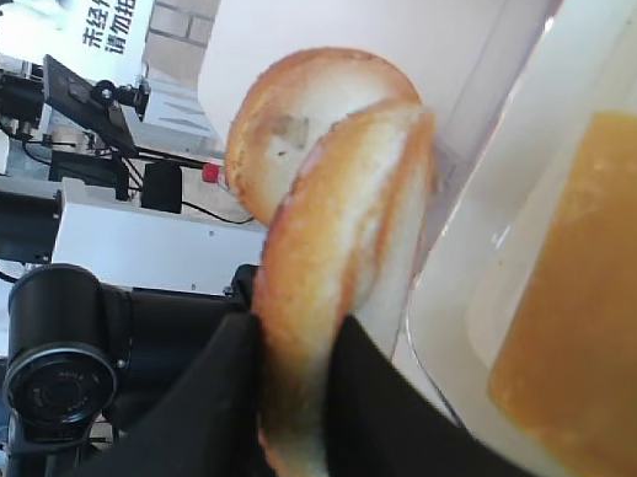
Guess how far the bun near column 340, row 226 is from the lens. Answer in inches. Roughly 4.3 in from the viewpoint.
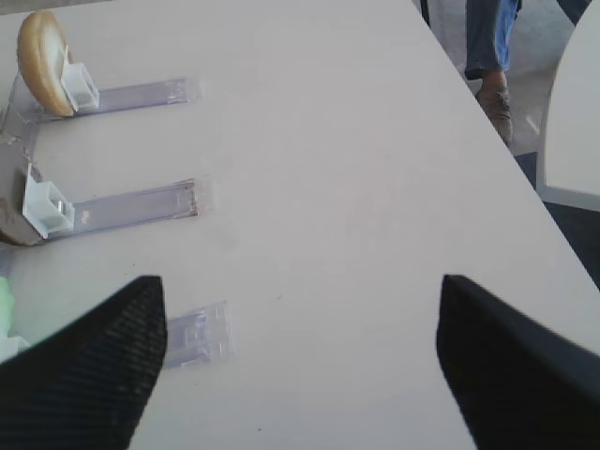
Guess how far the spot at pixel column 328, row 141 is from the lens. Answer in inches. Roughly 17.2 in from the viewpoint.
